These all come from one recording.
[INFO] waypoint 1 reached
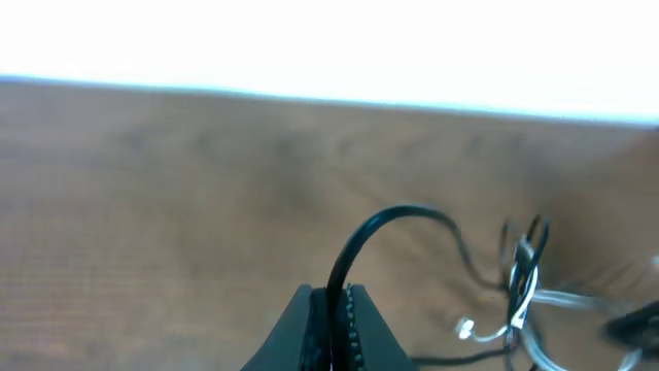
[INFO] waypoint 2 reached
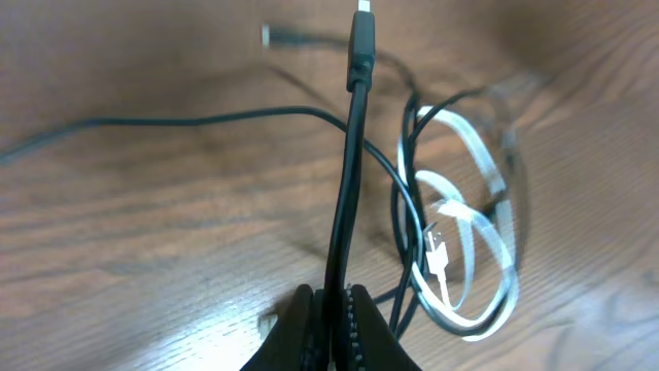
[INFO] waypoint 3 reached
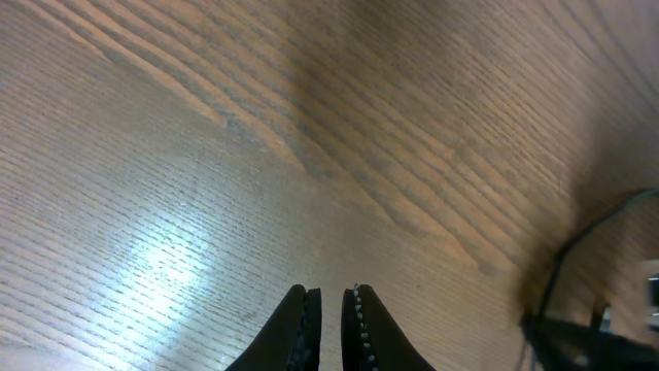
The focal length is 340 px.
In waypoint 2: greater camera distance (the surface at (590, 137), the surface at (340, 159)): the surface at (590, 137)
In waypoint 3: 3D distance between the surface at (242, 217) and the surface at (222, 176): 3.1 centimetres
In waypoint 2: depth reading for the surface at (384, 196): 24.8 centimetres
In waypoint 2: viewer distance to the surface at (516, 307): 28.4 centimetres
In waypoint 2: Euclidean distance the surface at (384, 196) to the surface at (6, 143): 22.4 centimetres
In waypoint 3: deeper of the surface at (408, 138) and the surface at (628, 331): the surface at (628, 331)
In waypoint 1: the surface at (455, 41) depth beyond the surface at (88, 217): 12.4 centimetres
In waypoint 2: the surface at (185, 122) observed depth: 20.4 centimetres
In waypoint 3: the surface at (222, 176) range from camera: 22.1 centimetres
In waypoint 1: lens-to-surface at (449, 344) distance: 40.5 centimetres
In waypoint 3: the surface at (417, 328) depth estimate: 26.5 centimetres
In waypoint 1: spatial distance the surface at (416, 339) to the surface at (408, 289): 5.9 centimetres
